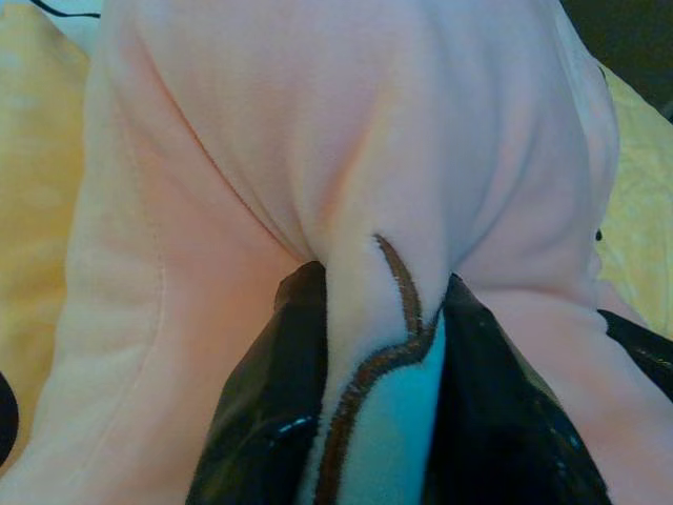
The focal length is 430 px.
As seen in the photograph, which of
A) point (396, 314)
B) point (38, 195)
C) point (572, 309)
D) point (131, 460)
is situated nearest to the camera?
point (396, 314)

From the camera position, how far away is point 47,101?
0.195 metres

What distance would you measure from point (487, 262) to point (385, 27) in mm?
63

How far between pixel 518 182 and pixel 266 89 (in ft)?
0.202

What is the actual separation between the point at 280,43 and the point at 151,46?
35 millimetres

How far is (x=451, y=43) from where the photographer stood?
0.254 ft

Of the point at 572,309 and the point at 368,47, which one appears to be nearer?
the point at 368,47

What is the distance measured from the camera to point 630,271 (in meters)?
0.306

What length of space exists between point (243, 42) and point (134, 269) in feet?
0.202

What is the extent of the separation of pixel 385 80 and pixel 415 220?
0.084 ft

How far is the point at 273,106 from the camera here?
0.263ft

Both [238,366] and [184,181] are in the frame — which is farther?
[184,181]

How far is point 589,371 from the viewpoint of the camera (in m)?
0.110

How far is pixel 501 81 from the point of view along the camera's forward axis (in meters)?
0.090

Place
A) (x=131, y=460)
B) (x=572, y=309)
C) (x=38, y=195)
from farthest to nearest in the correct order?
1. (x=38, y=195)
2. (x=572, y=309)
3. (x=131, y=460)

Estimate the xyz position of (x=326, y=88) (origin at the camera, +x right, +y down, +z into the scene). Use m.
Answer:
(-0.003, -0.029, 0.075)

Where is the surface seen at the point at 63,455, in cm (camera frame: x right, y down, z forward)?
(-5.9, 4.3, 9.1)

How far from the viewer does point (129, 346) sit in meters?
0.101

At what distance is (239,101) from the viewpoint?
0.084 metres

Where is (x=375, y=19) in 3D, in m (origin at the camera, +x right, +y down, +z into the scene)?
(0.006, -0.040, 0.072)

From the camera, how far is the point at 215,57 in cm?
8.4

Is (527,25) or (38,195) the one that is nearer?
(527,25)

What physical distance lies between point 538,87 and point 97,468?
12.9 cm
